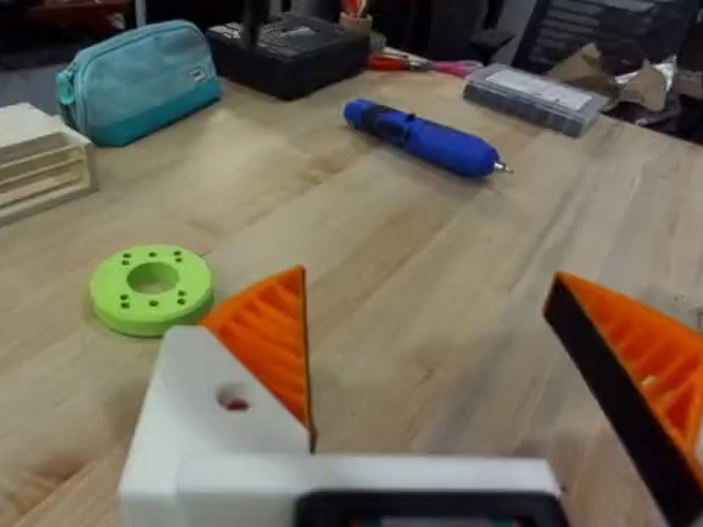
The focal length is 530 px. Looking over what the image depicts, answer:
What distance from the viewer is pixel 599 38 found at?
1.64 m

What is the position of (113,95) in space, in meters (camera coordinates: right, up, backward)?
(-0.255, 0.180, -0.554)

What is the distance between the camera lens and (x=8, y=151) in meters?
0.44

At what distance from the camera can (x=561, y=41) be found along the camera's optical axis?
170.1 centimetres

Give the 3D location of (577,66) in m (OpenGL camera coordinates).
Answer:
(0.615, 0.538, -1.523)

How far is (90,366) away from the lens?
337mm

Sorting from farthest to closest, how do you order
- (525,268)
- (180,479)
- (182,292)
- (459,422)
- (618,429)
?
(525,268) → (182,292) → (459,422) → (618,429) → (180,479)

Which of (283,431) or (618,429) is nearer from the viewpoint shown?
(283,431)

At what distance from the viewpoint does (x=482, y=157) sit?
2.022 feet

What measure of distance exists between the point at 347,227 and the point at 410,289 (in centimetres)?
9.8

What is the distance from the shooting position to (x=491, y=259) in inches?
20.34

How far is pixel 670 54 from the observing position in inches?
61.26

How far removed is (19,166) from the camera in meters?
0.45

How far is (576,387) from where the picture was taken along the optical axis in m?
0.40

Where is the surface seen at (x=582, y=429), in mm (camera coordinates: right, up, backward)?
(154, -111, -370)

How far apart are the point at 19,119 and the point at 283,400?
48.3 centimetres

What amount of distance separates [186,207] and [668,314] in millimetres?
448

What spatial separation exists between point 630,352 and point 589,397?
24.9cm

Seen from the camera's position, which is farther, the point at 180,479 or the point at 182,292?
the point at 182,292

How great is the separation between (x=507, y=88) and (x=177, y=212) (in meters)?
0.57

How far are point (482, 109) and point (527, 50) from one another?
1.08 m

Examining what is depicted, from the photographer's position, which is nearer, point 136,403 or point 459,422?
point 136,403

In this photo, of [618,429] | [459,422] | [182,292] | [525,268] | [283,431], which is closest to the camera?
[283,431]
